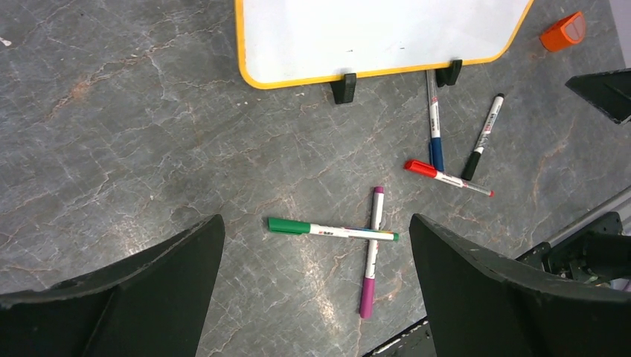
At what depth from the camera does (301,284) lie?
1.067ft

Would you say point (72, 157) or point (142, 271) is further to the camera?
point (72, 157)

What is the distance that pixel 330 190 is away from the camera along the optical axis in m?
0.343

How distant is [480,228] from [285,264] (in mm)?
268

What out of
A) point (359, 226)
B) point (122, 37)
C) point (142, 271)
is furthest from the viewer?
point (359, 226)

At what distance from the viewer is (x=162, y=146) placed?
0.931 ft

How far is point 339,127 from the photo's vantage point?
13.89 inches

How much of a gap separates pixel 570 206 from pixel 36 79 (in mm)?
676

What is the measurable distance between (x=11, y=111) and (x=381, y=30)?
0.318 metres

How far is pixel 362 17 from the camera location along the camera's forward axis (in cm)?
29.5

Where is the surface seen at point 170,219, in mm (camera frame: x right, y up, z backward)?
(-132, -35, -283)

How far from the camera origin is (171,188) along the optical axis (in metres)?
0.284

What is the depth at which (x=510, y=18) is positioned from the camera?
1.247 feet

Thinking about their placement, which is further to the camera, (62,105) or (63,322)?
(62,105)

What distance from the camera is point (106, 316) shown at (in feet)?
0.223

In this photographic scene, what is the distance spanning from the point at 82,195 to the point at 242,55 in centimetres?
17.3

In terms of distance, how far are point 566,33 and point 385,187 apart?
0.383m

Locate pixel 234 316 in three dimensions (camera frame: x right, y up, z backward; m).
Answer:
(-0.081, -0.127, -0.298)

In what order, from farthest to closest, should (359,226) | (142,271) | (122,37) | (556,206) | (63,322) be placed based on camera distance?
1. (556,206)
2. (359,226)
3. (122,37)
4. (142,271)
5. (63,322)

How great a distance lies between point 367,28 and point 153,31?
196mm

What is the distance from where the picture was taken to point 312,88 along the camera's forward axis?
34.3cm

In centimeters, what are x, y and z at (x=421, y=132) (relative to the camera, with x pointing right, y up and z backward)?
(12.4, 5.8, -39.6)

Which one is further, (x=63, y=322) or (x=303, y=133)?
(x=303, y=133)
